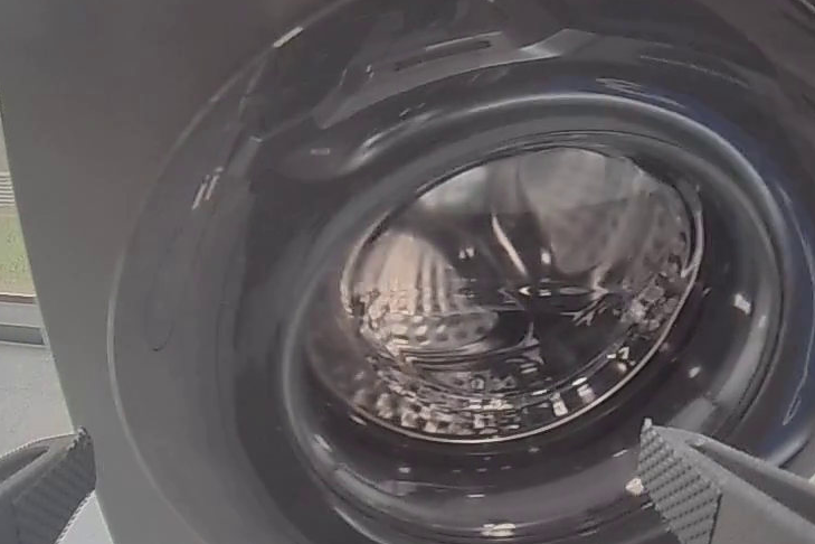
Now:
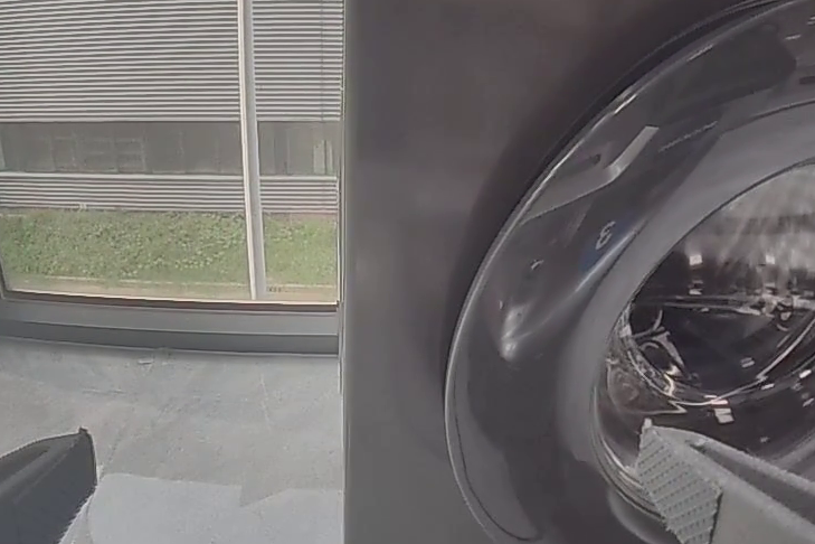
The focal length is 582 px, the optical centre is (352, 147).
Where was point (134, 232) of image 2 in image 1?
hidden
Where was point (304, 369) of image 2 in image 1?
hidden
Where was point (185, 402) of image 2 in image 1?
hidden
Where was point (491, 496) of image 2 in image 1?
[207, 510]
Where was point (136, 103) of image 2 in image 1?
hidden
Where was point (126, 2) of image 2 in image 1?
hidden
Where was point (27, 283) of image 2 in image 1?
out of view
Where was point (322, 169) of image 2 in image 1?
hidden
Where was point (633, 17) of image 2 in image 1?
out of view
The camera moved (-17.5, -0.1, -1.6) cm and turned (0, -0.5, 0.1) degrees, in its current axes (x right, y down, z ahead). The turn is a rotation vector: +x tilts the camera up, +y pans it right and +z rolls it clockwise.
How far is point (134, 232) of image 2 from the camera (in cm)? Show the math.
In image 1: hidden, so can't triangulate
Estimated depth: about 104.4 cm
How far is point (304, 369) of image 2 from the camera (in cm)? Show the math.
In image 1: hidden, so can't triangulate
Estimated depth: about 99.4 cm
